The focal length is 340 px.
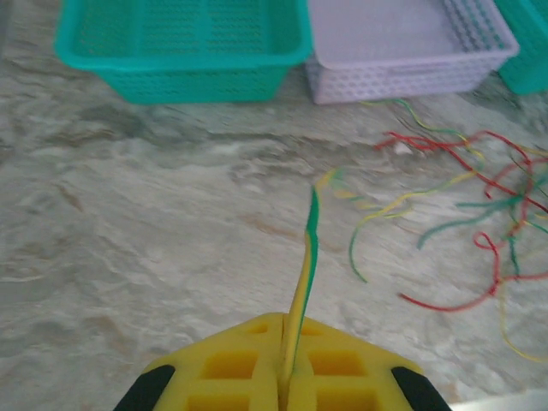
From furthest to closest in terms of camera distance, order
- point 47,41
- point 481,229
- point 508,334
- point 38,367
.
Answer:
point 47,41
point 481,229
point 508,334
point 38,367

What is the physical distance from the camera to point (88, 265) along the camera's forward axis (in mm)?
355

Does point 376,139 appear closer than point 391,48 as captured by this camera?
Yes

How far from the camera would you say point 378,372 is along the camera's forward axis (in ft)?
0.200

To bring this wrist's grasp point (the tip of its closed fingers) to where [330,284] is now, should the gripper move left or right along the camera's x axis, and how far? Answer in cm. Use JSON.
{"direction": "right", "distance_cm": 5.5}

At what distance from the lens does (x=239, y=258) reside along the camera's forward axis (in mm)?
368

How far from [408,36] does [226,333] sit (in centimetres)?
56.1

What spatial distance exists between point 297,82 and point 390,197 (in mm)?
203

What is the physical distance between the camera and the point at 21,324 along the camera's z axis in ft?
1.081

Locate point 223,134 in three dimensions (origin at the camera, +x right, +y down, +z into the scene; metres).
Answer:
(-0.070, -0.090, 0.426)

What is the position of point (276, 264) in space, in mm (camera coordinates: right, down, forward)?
(-1, 64, 368)

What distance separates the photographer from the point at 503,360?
34.4 cm

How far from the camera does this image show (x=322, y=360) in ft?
0.234

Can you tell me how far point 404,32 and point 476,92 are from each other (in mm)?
143

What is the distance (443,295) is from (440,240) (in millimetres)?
64

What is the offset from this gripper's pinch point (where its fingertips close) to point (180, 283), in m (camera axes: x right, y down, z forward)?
(-0.105, 0.047, 0.261)

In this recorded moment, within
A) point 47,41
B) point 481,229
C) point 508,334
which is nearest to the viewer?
point 508,334

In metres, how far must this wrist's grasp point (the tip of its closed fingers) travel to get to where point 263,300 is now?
0.268

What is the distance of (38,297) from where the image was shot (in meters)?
0.340

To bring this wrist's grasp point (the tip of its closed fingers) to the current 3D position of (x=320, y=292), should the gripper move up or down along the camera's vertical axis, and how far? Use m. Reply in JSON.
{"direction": "down", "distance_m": 0.057}

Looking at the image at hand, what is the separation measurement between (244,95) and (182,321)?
0.276 meters

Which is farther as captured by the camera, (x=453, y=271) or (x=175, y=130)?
(x=175, y=130)

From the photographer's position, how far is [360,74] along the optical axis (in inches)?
15.66

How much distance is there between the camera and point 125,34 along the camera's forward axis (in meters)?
0.458

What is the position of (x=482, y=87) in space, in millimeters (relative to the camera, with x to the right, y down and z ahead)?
(297, -172, 483)

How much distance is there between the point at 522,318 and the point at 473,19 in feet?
1.301
